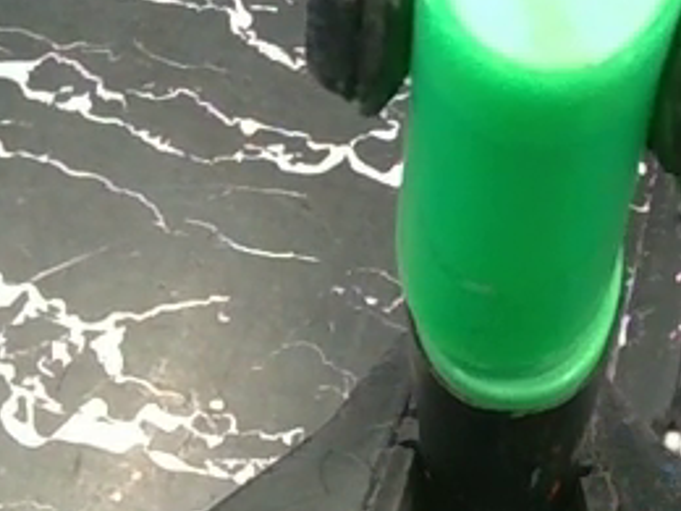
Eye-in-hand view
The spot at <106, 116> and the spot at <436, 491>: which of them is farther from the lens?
spot at <106, 116>
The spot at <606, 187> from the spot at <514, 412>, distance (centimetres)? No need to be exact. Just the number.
3
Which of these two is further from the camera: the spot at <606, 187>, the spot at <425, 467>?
spot at <425, 467>
